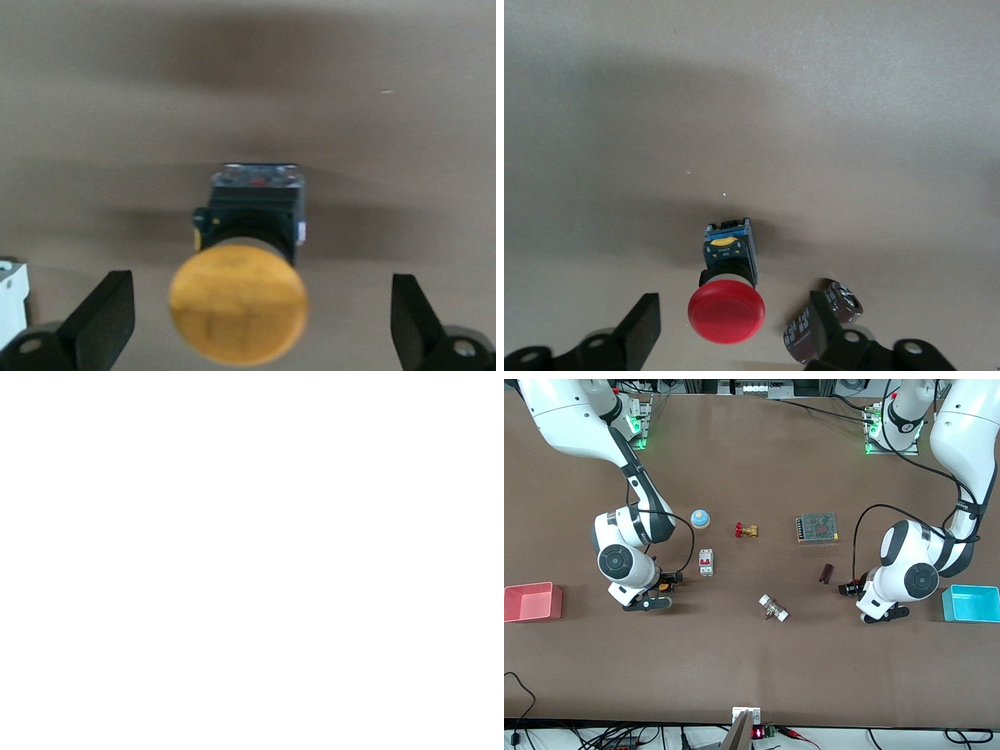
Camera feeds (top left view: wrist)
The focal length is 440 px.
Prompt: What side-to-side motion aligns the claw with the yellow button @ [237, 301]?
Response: Around 0.5 centimeters to the left.

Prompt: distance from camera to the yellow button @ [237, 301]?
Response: 11.8 centimeters, roughly.

